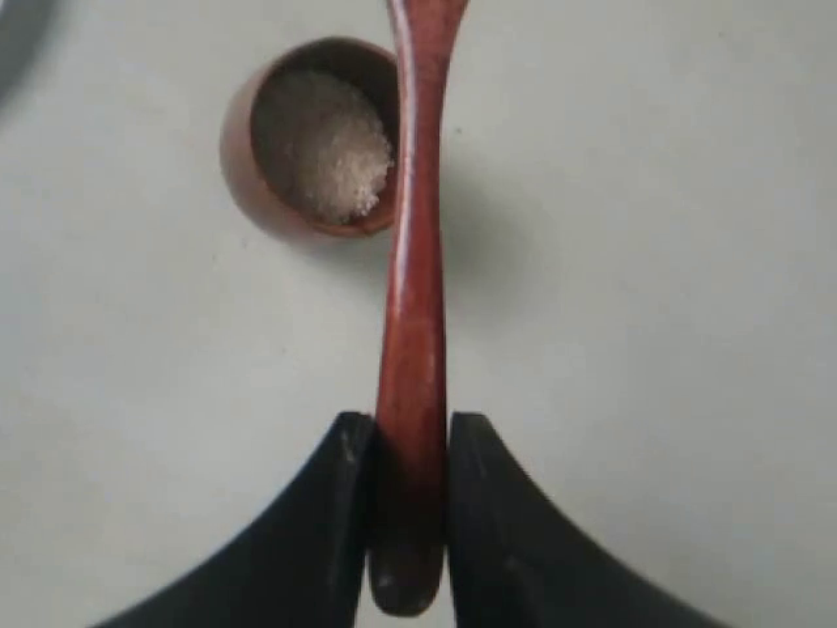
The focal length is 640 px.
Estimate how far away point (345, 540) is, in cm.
7.7
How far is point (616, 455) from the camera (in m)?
0.349
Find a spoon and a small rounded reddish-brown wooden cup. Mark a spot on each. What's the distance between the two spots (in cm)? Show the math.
Spoon: pixel (408, 530), depth ≈ 10.3 cm
Small rounded reddish-brown wooden cup: pixel (356, 62), depth ≈ 22.9 cm
Offset across the image ≈ 12.0 cm
Depth offset = 22.9 - 10.3 = 12.6 cm
Straight-line distance = √(offset across the image² + depth offset²) = √(12.0² + 12.6²) = 17.4 cm
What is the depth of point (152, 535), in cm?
27.0
